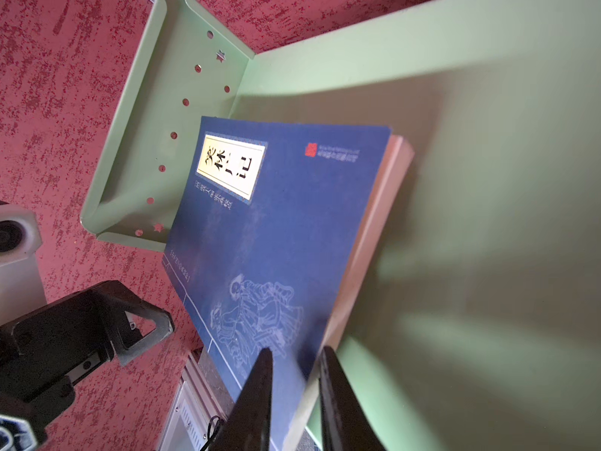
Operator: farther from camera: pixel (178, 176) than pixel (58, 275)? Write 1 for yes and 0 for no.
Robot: 0
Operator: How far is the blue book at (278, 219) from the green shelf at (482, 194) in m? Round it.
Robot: 0.08
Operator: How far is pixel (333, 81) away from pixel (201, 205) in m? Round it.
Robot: 0.12
